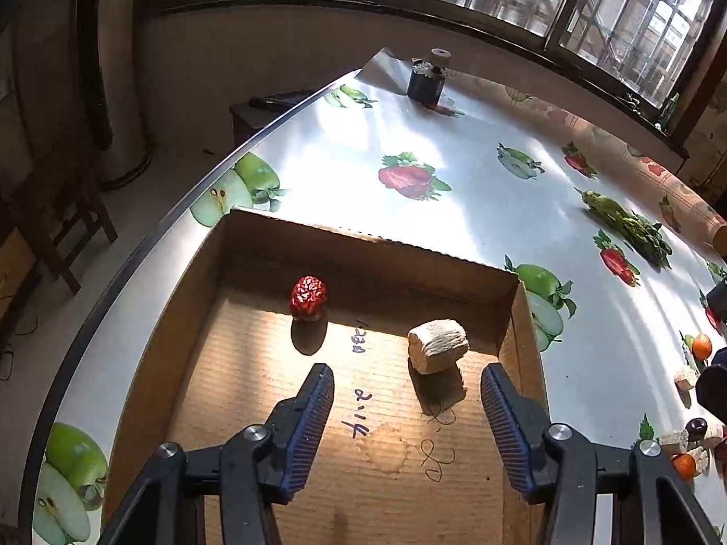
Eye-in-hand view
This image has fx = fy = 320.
**What gripper opening do I need for the beige chunk seen at (439, 342)? A rough figure will do.**
I'd put it at 0.03 meters.

**How distant is the cardboard box seen at (408, 513) from the beige chunk seen at (439, 342)? A rough figure will do.**
My estimate is 0.10 meters.

